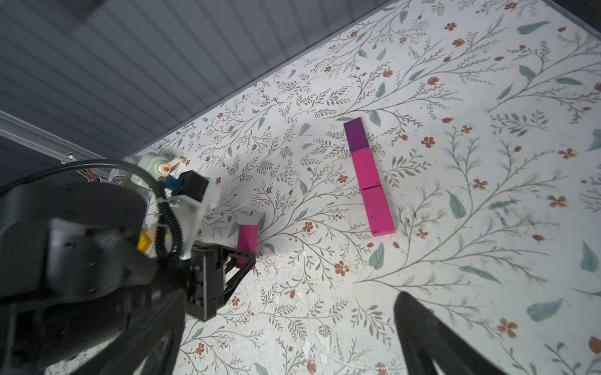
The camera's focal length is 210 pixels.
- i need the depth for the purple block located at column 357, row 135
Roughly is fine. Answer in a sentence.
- From the viewpoint of this photo, the purple block located at column 357, row 135 is 0.34 meters away.
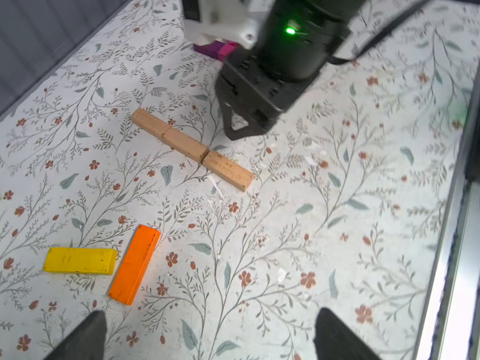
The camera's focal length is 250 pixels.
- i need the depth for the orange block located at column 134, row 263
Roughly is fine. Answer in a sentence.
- From the viewpoint of this photo, the orange block located at column 134, row 263 is 0.31 meters away.
